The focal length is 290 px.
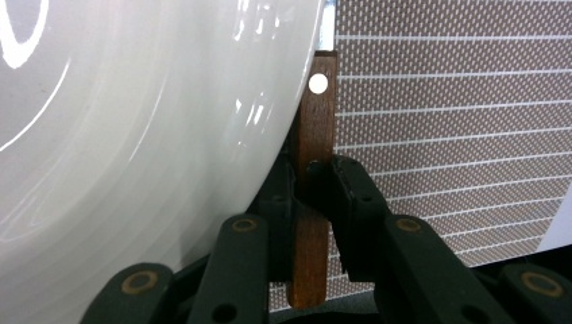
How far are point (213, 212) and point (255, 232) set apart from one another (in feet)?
0.038

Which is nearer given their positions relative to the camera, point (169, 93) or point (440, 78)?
point (169, 93)

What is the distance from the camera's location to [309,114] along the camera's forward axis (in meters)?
0.081

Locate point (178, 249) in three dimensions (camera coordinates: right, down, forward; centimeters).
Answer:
(-2.3, 1.9, 6.3)

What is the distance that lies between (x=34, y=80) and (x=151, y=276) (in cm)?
5.6

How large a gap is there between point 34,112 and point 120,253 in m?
0.041

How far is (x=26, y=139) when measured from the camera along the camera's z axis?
0.073 meters

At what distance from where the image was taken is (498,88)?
116 millimetres

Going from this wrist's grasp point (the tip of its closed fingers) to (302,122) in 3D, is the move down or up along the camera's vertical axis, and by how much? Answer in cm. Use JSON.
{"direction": "up", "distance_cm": 1.8}

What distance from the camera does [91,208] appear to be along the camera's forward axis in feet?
0.229

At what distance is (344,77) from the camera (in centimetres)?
10.0

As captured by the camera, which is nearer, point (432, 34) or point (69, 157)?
point (69, 157)

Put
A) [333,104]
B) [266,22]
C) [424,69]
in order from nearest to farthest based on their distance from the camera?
[266,22], [333,104], [424,69]

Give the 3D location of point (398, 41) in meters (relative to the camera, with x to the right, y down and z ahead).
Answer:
(0.038, -0.041, 0.099)

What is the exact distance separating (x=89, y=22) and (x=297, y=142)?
5.8cm

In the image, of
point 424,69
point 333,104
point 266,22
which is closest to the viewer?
point 266,22

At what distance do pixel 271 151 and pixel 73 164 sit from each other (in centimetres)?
4.9

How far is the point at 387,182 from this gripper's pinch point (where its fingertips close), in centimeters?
3.5

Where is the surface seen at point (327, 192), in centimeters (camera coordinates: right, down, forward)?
(1.3, 0.9, 9.0)

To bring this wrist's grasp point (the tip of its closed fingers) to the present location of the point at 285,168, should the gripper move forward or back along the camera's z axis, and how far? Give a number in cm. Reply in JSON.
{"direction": "back", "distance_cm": 2.3}

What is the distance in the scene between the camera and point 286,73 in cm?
6.1

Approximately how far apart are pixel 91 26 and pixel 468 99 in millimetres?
126

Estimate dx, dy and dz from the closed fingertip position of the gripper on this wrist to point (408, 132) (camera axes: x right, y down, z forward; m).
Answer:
(0.039, -0.018, 0.001)

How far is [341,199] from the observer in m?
0.079

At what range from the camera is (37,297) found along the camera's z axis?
7.0cm

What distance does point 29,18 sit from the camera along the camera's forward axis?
0.066 meters

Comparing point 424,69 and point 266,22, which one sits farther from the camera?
point 424,69
